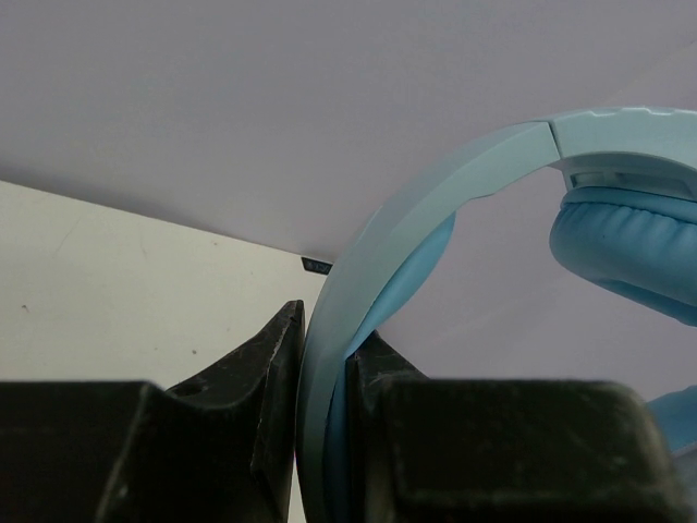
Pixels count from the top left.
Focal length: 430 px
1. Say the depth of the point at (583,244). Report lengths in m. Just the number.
0.128
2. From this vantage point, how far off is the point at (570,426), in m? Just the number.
0.032
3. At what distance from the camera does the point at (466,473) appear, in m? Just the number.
0.030
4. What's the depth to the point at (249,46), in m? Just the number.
0.470
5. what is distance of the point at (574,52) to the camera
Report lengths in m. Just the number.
0.615
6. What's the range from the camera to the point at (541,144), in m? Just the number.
0.100
